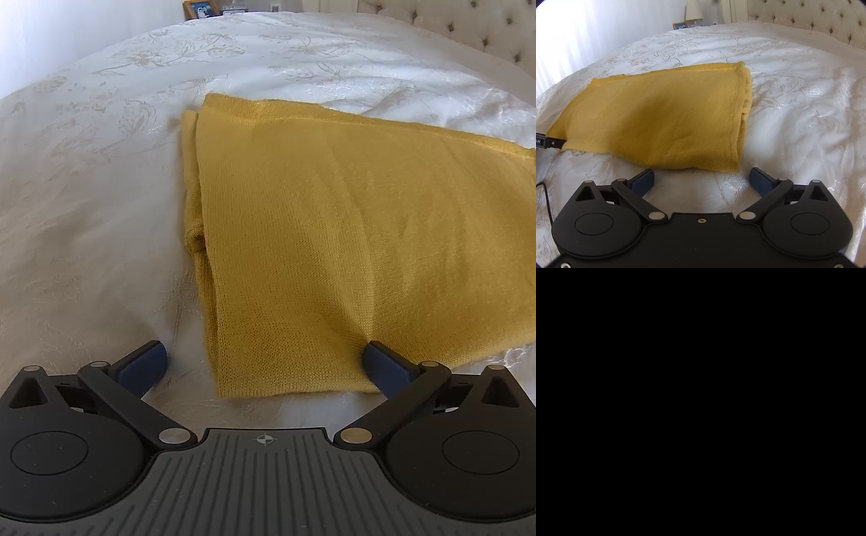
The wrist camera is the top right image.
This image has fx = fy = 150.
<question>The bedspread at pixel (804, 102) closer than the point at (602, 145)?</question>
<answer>No.</answer>
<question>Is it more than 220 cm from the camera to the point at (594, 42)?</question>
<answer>No.</answer>
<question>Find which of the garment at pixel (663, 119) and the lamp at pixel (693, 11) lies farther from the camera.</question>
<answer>The lamp.</answer>
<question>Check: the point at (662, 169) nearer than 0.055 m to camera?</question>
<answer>No.</answer>
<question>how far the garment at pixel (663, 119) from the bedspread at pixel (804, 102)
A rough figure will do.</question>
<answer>I'd say 21 cm.</answer>
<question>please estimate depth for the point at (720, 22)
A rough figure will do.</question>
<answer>That's 134 cm.</answer>
